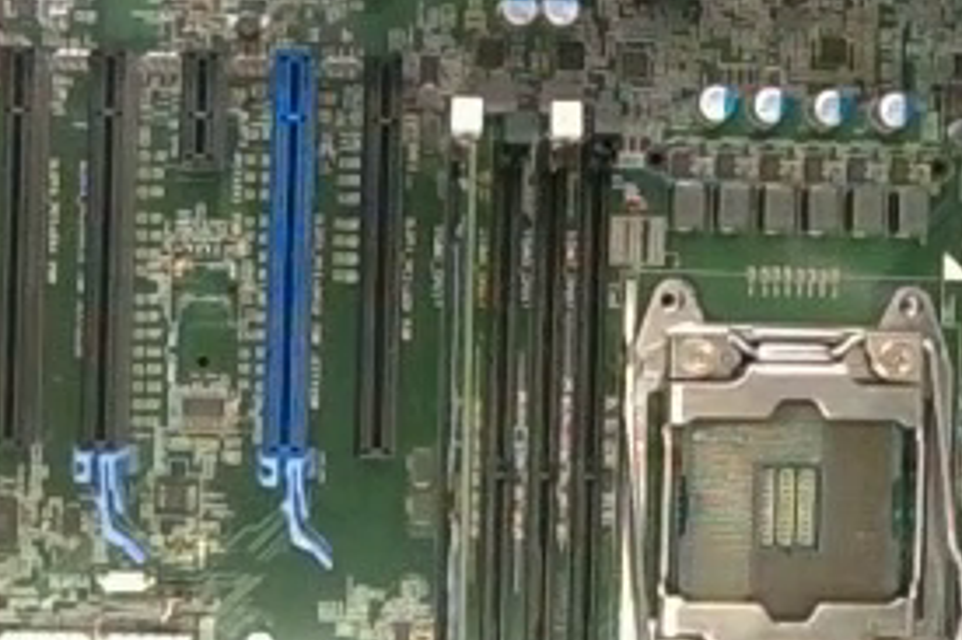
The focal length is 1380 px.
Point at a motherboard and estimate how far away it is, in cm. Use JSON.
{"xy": [494, 330], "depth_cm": 32.1}
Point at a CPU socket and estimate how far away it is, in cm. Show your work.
Position in the image: (781, 505)
Edges: (617, 503), (953, 503)
Apparent size = 953 - 617 = 336 px
True size ≈ 8.0 cm
Distance = focal length × true size / apparent size = 1380 × 8.0 / 336 = 32.9 cm
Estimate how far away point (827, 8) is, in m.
0.33
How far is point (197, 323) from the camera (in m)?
0.32
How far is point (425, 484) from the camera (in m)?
0.32
